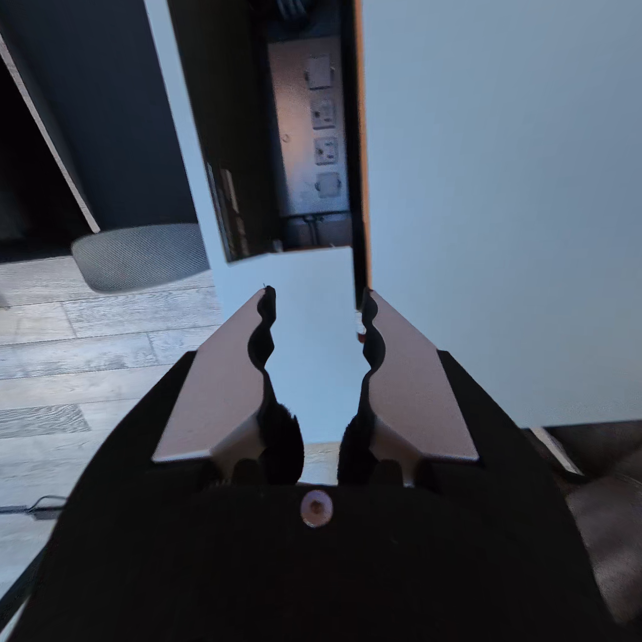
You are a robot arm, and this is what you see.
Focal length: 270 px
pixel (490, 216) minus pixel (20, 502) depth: -124 cm
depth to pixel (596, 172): 27 cm
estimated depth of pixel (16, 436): 135 cm
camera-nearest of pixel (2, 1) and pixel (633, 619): Pixel (633, 619)
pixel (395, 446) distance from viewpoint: 7 cm
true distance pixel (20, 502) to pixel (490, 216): 252 cm
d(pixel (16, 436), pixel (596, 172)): 222 cm
